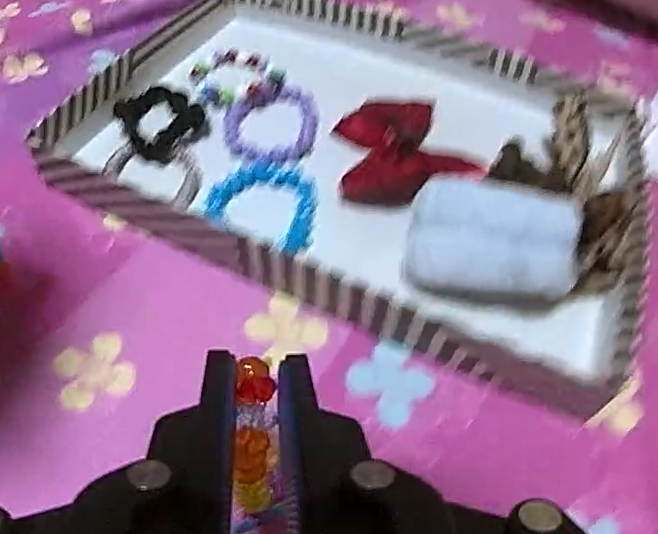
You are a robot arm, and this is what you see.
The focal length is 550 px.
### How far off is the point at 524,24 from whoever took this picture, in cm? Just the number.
46.1

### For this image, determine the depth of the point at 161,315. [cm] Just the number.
25.1

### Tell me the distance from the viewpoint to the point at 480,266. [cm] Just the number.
23.9

